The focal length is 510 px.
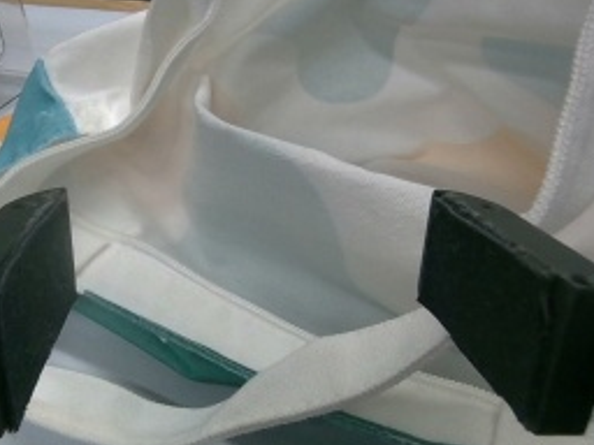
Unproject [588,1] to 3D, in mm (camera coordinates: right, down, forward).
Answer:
(108, -84, 205)

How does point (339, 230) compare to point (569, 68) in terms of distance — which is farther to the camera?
point (569, 68)

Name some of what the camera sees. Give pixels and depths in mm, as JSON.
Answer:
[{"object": "white strap", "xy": [284, 383], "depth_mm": 145}]

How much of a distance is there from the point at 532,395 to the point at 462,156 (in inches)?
8.48

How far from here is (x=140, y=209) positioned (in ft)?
0.740

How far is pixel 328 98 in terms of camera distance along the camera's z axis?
0.266 m

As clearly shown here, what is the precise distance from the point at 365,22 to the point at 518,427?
0.181 meters

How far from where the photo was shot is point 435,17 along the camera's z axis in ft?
0.764

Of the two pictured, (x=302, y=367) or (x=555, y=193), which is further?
(x=302, y=367)

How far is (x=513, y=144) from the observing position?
0.263 meters

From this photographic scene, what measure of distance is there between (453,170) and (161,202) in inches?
6.10

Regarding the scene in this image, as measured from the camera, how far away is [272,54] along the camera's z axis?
0.797ft

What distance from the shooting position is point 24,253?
75 millimetres

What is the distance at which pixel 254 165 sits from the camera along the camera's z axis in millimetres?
175

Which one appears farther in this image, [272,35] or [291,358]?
[272,35]

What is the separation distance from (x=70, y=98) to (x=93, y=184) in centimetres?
4.6

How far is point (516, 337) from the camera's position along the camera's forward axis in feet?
0.277

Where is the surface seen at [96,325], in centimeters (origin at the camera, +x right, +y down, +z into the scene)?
(-8.6, 4.5, 20.8)
